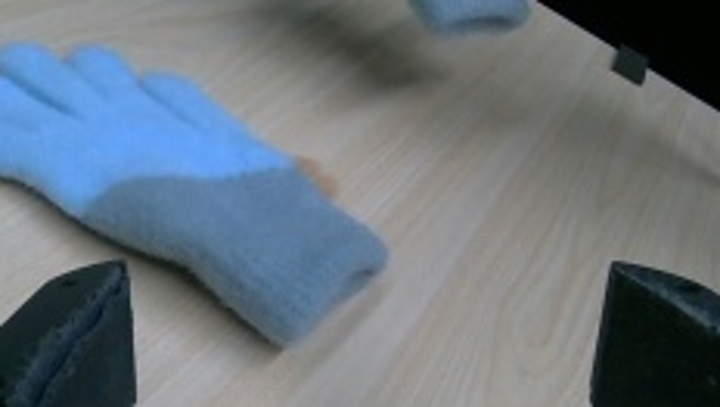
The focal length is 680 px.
The extra depth of pixel column 501, row 79 over pixel column 262, row 197 is one hundred sixty-four millimetres.
Pixel column 299, row 293 appears at a camera distance of one hundred sixty-eight millimetres.
From the lens, the plain glove at column 150, row 175 is about one hundred eighty-seven millimetres away.
For pixel column 147, row 175 versus pixel column 510, row 4, closer to the camera is pixel column 147, row 175.
